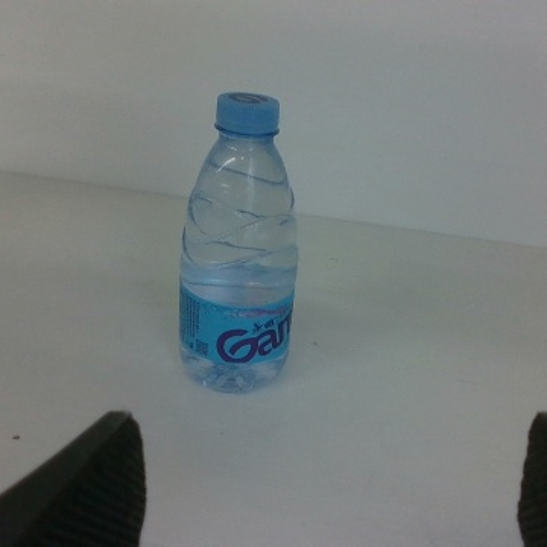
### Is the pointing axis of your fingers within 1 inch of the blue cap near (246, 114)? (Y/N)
N

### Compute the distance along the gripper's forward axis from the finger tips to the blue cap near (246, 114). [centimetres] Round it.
25 centimetres

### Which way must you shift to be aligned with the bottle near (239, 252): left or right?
Left

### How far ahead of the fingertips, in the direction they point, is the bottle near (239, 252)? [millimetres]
245 millimetres

